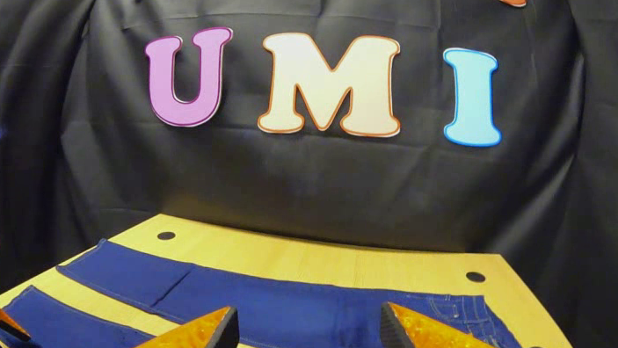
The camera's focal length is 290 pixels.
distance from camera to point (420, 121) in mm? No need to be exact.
Looks like 674 millimetres.
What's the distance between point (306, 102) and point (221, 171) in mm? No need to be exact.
approx 321 millimetres
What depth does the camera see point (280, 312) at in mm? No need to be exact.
Estimated at 458 millimetres.
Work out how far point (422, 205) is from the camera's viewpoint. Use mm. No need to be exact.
Roughly 718 millimetres from the viewpoint.
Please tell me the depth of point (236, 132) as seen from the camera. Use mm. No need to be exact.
The camera is 739 millimetres from point (236, 132).
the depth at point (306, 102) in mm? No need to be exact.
Its depth is about 701 millimetres.
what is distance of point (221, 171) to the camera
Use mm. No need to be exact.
I'd say 770 millimetres.
